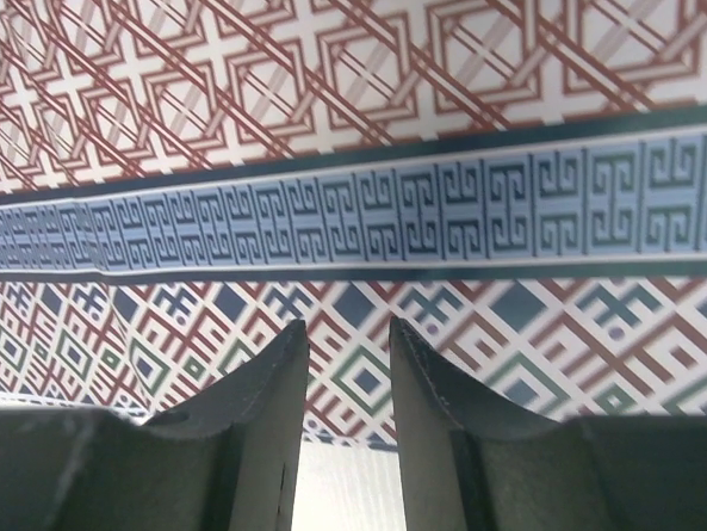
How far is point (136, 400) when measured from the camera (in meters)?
0.083

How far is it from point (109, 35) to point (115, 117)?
32mm

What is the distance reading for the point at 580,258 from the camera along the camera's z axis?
0.148 metres

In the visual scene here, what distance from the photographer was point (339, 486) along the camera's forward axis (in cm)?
22.3

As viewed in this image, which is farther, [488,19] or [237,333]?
[237,333]

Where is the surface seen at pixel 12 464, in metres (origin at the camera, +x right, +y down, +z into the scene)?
(-0.032, 0.019, 0.042)

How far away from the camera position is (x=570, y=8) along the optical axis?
12.7 centimetres

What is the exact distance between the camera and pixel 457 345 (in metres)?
0.174

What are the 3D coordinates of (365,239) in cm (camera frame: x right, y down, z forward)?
(0.4, -1.0, 17.4)

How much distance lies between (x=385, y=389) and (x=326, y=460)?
5.6 cm

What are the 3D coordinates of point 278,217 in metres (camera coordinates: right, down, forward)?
(-0.030, -0.019, 0.185)

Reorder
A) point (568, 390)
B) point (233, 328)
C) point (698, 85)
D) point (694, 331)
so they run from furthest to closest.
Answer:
1. point (233, 328)
2. point (694, 331)
3. point (698, 85)
4. point (568, 390)

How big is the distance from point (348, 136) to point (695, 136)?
0.102m

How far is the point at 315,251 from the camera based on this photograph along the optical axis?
18.4cm

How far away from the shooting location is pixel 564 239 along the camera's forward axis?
5.83 inches

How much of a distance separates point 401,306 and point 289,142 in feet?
0.243

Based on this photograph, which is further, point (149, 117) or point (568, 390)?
point (149, 117)

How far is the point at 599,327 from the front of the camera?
15.3 cm

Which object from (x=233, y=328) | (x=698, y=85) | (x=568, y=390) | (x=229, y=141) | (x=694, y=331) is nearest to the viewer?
(x=568, y=390)

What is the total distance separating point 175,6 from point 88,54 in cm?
5.0

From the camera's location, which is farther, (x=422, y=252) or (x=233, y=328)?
(x=233, y=328)

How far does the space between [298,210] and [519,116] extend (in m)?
0.085

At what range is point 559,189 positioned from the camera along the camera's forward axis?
143 mm
